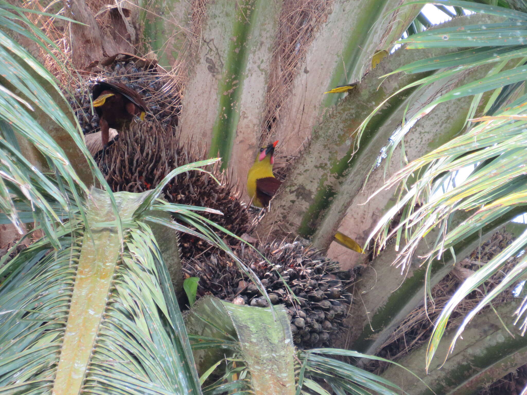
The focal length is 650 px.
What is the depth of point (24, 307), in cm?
120.0
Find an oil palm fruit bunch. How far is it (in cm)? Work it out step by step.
Position in the image: (282, 286)
Endpoints: (184, 262), (347, 306)
Apparent span = sqrt((347 - 184)**2 + (306 - 262)**2) = 169 px
Physical span ~ 45.0 cm
Distance from the camera = focal length * physical span / apparent span = 650 * 45.0 / 169 = 173.1 cm
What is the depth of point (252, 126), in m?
2.17
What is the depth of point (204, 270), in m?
1.73
